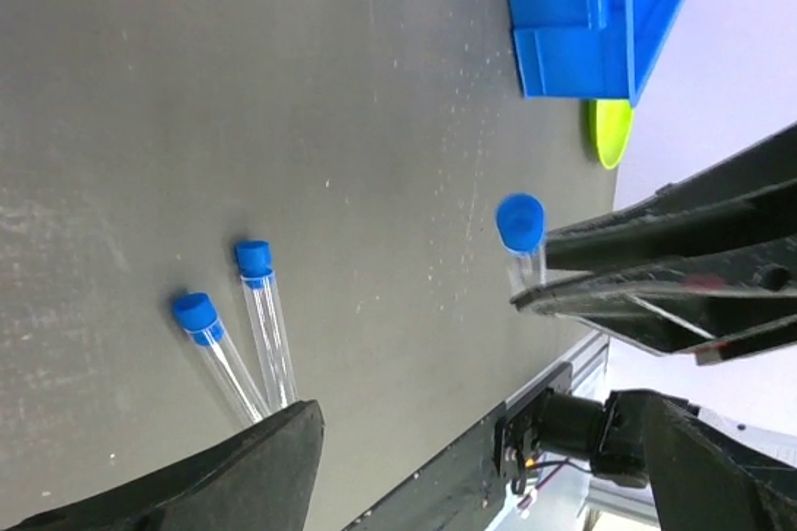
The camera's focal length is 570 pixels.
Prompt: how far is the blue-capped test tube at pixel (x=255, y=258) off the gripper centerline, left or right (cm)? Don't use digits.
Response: Nine centimetres left.

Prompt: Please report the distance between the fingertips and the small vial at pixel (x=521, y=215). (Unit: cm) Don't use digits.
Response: Five centimetres.

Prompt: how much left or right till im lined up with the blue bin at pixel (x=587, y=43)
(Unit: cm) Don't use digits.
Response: Seven centimetres right.

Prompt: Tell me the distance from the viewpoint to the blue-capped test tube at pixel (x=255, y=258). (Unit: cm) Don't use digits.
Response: Twenty-two centimetres.

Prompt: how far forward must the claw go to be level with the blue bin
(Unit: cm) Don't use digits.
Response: Thirty-one centimetres.

